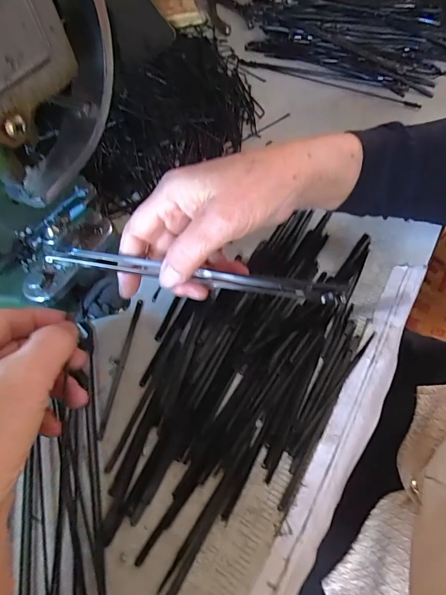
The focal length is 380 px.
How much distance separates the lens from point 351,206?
26.9 centimetres

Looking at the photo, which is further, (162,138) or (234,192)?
(162,138)

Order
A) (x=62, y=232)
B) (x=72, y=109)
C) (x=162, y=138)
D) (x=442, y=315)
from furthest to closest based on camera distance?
(x=442, y=315) > (x=162, y=138) > (x=62, y=232) > (x=72, y=109)

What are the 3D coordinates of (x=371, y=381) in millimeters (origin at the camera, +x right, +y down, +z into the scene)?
(95, 54, 244)

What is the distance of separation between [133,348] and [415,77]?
39.7 cm

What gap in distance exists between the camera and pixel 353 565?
0.295 meters

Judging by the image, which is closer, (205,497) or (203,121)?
(205,497)

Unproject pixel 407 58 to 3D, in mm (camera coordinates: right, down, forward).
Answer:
(199, -257, 411)

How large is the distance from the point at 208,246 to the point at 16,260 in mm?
159

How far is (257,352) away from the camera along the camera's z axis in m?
0.254

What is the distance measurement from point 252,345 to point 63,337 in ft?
0.388

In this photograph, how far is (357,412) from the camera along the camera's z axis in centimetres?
23.3

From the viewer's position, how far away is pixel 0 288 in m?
0.275

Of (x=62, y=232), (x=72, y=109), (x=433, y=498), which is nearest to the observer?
(x=433, y=498)

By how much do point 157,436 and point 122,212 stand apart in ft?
0.639

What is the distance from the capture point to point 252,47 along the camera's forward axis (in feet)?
1.502

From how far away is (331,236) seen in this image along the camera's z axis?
0.308 metres

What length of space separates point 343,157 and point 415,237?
10.8 centimetres

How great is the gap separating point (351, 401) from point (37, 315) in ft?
0.640

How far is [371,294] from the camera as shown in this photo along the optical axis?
0.909 feet

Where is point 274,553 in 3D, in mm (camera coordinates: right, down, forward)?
(27, 135, 202)

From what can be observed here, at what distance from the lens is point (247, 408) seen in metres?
0.241

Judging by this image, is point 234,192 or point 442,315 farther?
point 442,315
